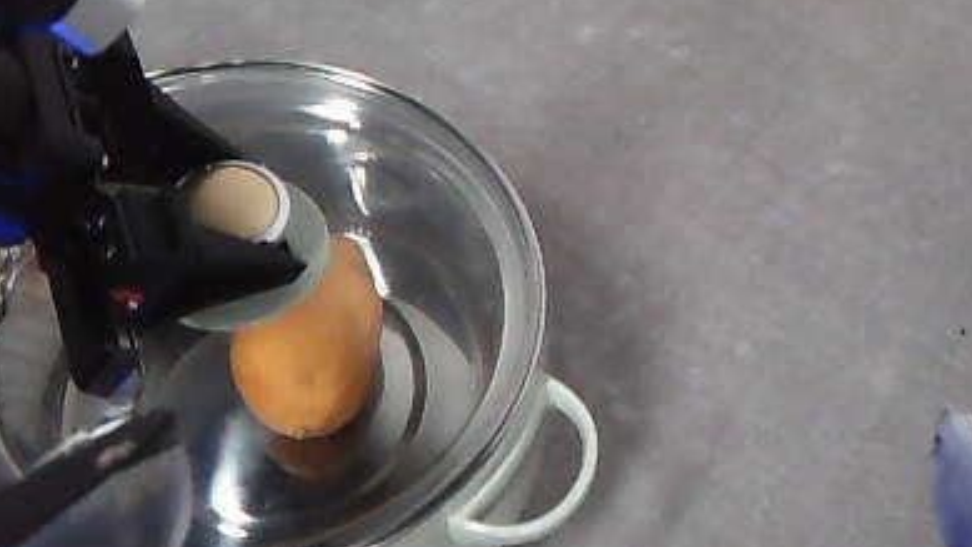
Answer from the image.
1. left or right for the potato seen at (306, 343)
left
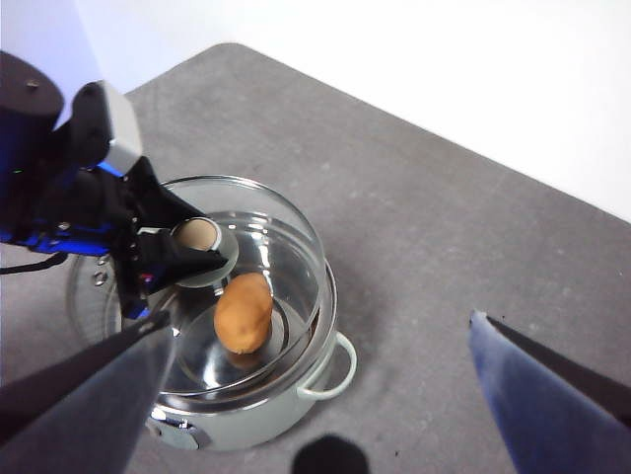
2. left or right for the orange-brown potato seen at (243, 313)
left
